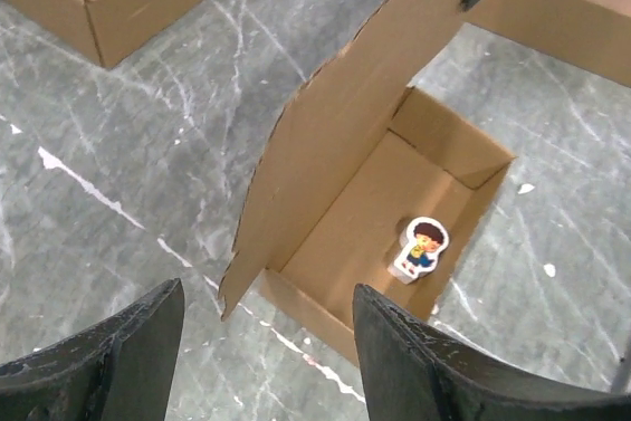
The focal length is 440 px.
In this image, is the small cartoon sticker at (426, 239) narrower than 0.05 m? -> yes
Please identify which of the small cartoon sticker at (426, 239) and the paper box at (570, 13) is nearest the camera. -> the small cartoon sticker
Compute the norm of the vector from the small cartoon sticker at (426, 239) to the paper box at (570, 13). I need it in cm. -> about 26.4 cm
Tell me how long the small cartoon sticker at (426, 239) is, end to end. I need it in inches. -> about 2.0 in
